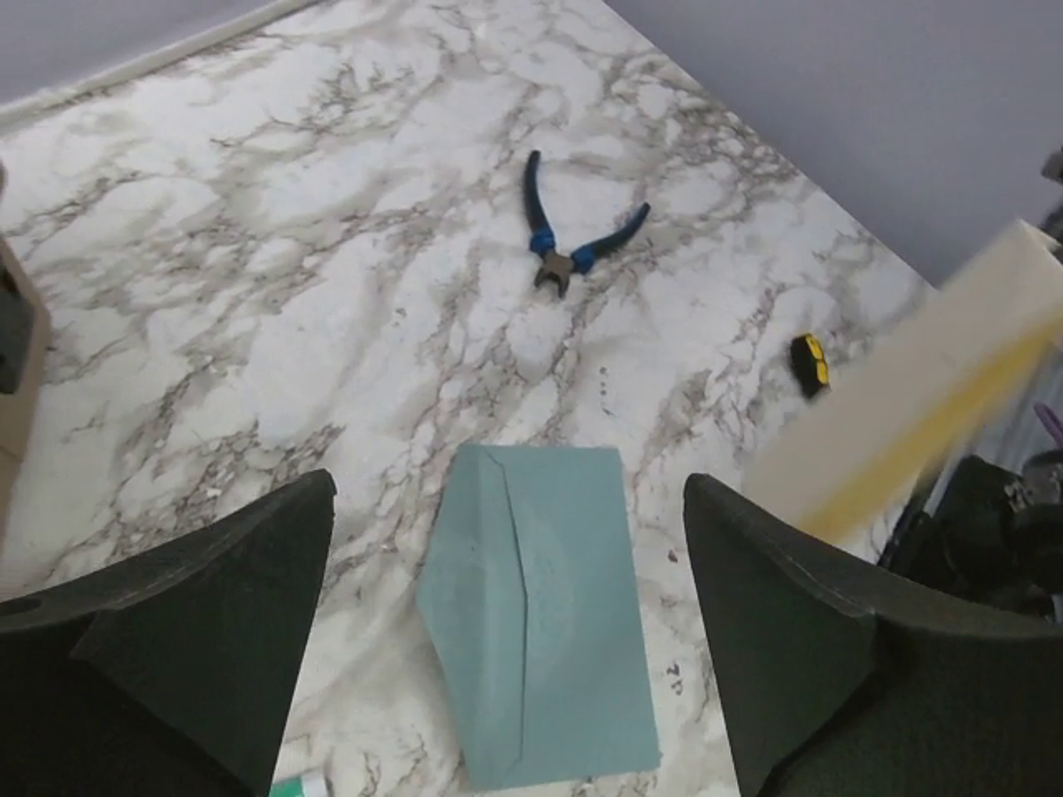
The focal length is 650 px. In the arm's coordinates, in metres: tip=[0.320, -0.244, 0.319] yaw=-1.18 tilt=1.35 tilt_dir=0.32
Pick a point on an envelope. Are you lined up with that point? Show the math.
Envelope: pixel (525, 588)
Going straight down, the gripper lands at: (393, 644)
Error right in the picture ≈ 0.086 m
Error up in the picture ≈ 0.038 m
Picture right, in the arm's axes = (cos(yaw), sin(yaw)) = (cos(-1.18), sin(-1.18)) = (0.381, -0.925)
Picture up, in the arm's axes = (-sin(yaw), cos(yaw)) = (0.925, 0.381)
Move = error right × picture right + error up × picture up = 0.086 × (0.381, -0.925) + 0.038 × (0.925, 0.381) = (0.068, -0.065) m
New position = tip + move = (0.320, -0.244) + (0.068, -0.065) = (0.388, -0.309) m
Length of the move = √(0.068² + (-0.065)²) = 0.094 m
Lined up (within 0.02 m)? 0.094 ≥ 0.02, so no
